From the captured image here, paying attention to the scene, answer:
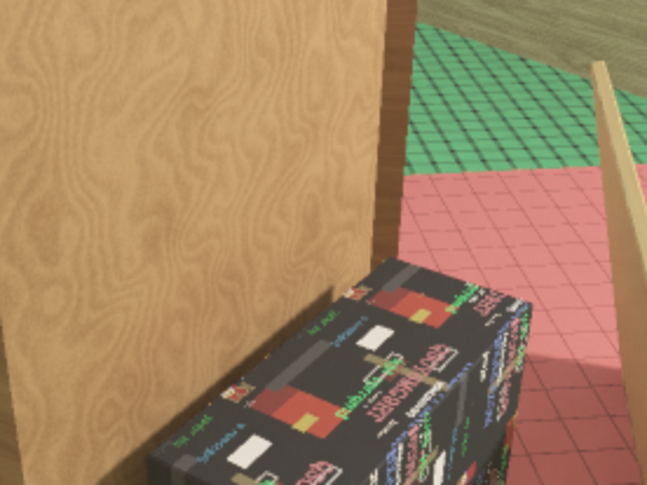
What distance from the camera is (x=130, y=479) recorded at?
330 millimetres

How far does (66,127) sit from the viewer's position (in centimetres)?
26.2

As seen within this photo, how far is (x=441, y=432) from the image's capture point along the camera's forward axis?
0.350 m

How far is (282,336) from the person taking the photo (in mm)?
397

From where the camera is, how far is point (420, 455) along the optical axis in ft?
1.116

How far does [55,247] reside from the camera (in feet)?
0.884

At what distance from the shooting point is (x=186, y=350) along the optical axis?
339 mm
